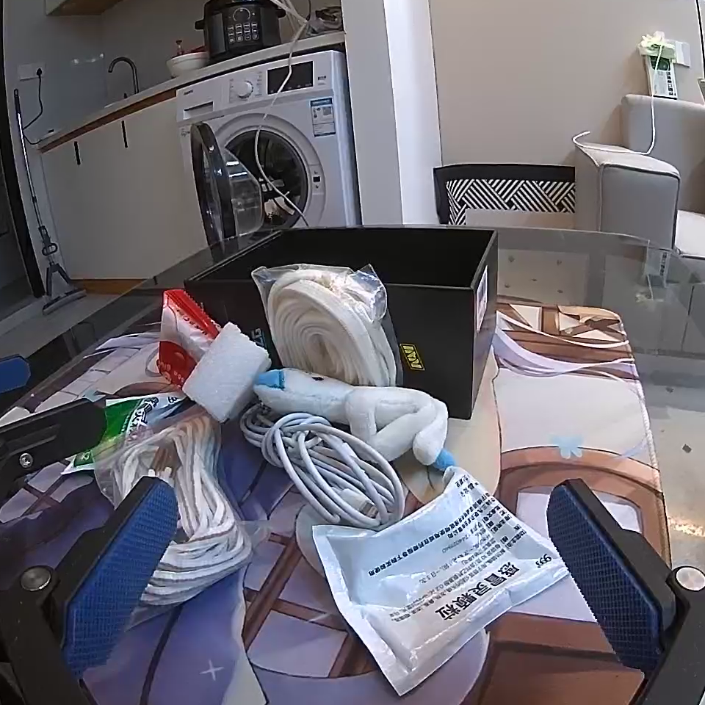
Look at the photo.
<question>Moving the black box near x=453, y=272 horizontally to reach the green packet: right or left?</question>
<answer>left</answer>
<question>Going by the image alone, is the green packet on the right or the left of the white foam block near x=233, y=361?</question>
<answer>left</answer>
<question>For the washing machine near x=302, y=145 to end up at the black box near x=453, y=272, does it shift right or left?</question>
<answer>right</answer>
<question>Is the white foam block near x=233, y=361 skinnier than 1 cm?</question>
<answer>No</answer>
